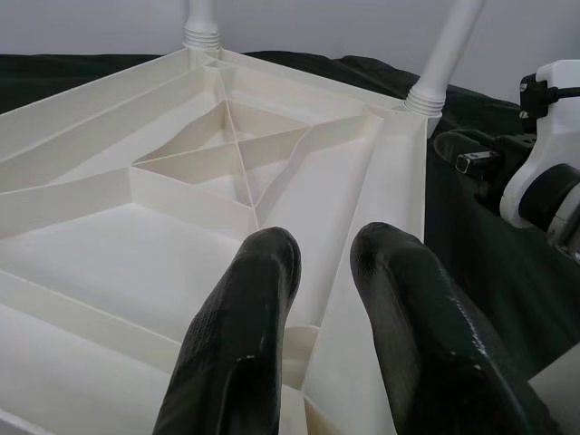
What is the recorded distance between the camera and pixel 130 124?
12.24 inches

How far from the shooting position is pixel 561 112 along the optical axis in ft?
0.77

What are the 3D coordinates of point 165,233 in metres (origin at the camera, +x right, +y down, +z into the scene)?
(-0.080, 0.010, 0.231)

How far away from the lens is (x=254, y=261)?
0.239ft

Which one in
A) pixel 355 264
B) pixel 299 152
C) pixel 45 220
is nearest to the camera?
pixel 355 264

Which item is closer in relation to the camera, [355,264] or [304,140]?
[355,264]

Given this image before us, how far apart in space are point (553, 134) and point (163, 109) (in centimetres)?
32.2

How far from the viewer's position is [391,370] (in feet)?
0.23

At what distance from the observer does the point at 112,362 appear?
15.8cm

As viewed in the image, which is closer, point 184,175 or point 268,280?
point 268,280

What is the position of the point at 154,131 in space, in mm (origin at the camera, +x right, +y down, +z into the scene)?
(-122, -75, 324)

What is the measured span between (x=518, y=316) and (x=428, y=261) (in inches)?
11.04

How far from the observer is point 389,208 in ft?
0.91

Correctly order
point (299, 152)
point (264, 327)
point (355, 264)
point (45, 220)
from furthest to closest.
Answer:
point (299, 152)
point (45, 220)
point (355, 264)
point (264, 327)

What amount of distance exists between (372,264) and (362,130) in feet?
1.09

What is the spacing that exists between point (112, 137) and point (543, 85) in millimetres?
309

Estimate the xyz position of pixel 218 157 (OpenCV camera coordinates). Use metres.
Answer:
(-0.055, -0.044, 0.272)

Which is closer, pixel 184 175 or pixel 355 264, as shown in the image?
pixel 355 264

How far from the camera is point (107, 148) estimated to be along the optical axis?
287 millimetres

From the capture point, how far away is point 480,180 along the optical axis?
28.2 cm

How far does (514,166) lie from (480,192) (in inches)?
1.24

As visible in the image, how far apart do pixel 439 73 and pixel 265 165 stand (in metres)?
0.25

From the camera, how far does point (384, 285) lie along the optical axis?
0.07 metres
